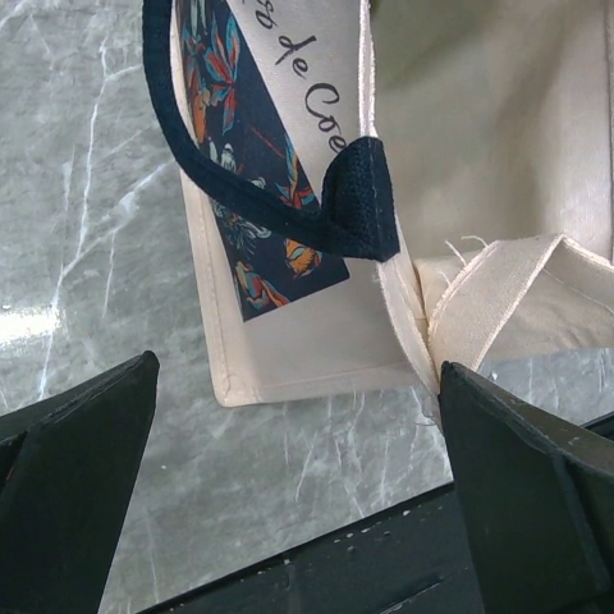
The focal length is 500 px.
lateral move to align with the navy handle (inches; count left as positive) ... -0.6
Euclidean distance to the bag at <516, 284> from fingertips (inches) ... 2.9
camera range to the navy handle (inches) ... 5.9
